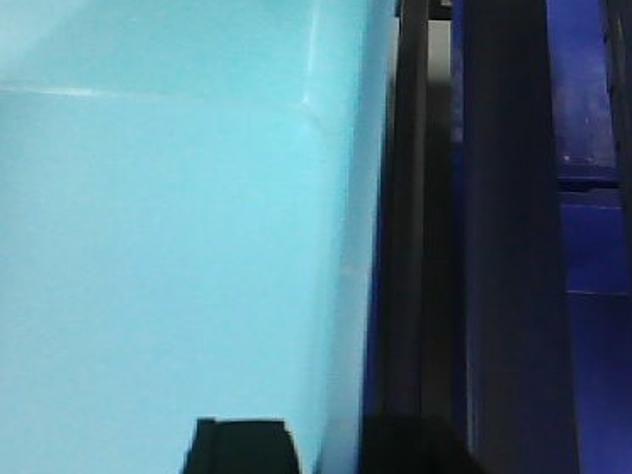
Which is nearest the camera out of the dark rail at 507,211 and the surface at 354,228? The surface at 354,228.
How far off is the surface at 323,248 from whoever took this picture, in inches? 9.9 inches.
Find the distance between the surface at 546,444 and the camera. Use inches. 10.6 inches.
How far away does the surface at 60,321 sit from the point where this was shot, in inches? 8.4 inches.
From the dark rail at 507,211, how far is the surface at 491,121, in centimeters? 4.0 centimeters.
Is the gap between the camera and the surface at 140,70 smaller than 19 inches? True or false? True.
